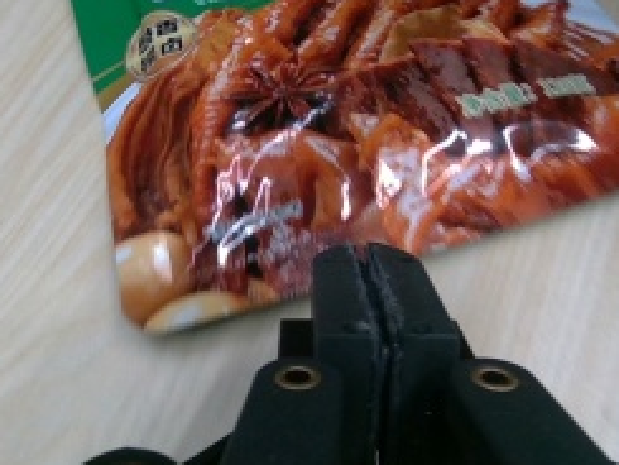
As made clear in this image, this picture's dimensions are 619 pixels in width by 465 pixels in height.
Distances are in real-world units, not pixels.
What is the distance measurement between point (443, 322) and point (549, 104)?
4.08 inches

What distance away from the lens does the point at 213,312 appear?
0.418 feet

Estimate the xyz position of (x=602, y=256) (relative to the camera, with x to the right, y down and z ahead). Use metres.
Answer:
(0.075, 0.006, 0.139)

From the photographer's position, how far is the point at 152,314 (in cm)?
12.8

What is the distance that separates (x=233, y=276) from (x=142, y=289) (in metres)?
0.022

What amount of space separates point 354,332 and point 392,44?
0.112 metres

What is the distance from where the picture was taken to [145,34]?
0.567ft

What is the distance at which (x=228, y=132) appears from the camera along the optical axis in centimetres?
14.9

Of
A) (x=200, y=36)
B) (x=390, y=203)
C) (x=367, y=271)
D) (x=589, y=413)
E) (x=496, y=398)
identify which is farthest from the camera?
(x=200, y=36)

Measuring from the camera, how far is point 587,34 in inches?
6.68

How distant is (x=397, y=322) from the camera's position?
75mm

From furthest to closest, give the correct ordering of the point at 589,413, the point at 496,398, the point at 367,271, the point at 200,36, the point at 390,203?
the point at 200,36 → the point at 390,203 → the point at 589,413 → the point at 367,271 → the point at 496,398

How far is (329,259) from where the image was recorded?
9.4 cm

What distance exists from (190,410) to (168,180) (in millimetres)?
61

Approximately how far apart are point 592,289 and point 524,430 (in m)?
0.089

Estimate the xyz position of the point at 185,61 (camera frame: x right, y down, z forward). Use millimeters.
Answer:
(-36, -50, 164)

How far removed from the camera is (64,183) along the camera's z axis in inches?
6.23

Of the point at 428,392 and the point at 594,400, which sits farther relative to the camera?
the point at 594,400

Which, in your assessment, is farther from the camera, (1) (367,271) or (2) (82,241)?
(2) (82,241)

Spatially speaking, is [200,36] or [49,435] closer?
[49,435]

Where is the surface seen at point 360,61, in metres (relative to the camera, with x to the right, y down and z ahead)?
(0.014, -0.049, 0.158)

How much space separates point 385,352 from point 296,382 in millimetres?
14

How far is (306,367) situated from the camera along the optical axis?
2.78 inches
